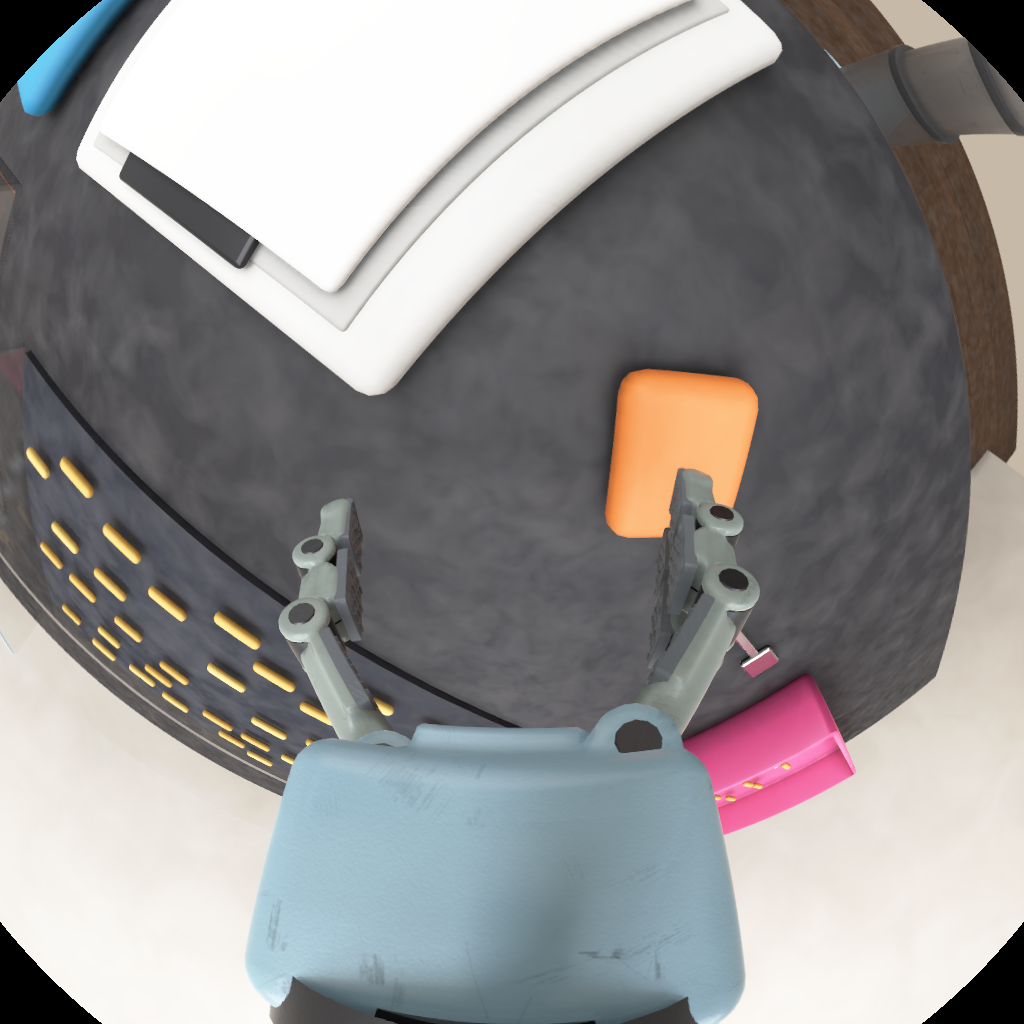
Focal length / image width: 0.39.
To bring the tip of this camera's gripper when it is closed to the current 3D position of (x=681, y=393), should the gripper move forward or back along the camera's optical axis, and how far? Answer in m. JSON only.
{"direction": "forward", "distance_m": 0.019}

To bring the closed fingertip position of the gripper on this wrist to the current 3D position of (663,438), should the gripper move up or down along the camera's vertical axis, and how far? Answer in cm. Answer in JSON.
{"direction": "up", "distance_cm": 3.7}

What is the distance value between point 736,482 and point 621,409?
3.04 inches

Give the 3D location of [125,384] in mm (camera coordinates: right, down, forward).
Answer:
(-280, -92, 177)

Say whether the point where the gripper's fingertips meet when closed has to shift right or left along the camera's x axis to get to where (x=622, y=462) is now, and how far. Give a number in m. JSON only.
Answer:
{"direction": "right", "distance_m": 0.055}

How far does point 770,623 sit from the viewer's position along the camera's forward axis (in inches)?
11.63

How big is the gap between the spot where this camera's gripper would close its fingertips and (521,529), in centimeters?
9.5

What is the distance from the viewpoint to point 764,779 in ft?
1.931

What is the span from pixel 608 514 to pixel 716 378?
93 millimetres

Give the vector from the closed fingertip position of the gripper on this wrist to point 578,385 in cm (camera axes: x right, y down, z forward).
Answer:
(3.4, -6.6, 4.5)

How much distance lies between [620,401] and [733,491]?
0.269 feet

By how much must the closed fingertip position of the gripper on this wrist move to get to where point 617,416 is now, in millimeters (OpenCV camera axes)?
(52, -49, 38)

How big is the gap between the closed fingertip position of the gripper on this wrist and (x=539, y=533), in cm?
9.8

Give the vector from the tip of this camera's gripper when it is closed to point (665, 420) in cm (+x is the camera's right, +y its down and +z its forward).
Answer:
(7.2, -4.5, 2.5)

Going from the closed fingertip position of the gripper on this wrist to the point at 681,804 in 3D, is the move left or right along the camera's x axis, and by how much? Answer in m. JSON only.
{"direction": "right", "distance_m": 0.023}

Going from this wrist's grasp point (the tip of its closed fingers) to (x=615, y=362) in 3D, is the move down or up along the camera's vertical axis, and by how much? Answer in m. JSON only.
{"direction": "up", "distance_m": 0.077}

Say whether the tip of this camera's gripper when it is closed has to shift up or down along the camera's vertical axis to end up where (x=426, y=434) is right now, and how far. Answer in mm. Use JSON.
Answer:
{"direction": "up", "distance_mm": 44}

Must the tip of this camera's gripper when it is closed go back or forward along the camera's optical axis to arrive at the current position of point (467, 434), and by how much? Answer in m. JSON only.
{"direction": "forward", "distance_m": 0.061}

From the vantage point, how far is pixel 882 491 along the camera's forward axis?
0.218 meters

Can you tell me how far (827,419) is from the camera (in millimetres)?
192
